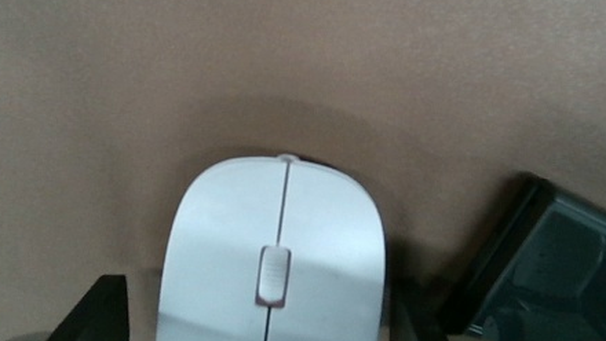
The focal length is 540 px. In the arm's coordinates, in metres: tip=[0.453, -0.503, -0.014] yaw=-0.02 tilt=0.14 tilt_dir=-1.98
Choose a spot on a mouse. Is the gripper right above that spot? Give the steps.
Mouse: pixel (274, 268)
Going straight down, the gripper lands at: (258, 321)
Error right in the picture ≈ 0.008 m
Error up in the picture ≈ 0.034 m
Picture right, in the arm's axes = (cos(yaw), sin(yaw)) = (cos(-0.02), sin(-0.02)) = (1.000, -0.020)
Picture up, in the arm's axes = (-sin(yaw), cos(yaw)) = (0.020, 1.000)
Move = error right * picture right + error up * picture up = 0.008 * (1.000, -0.020) + 0.034 * (0.020, 1.000) = (0.009, 0.034) m
Target = tip + move = (0.453, -0.503) + (0.009, 0.034) = (0.462, -0.469) m
Length of the move = sqrt(0.009^2 + 0.034^2) = 0.035 m
Lined up (within 0.02 m)? 0.035 >= 0.02, so no
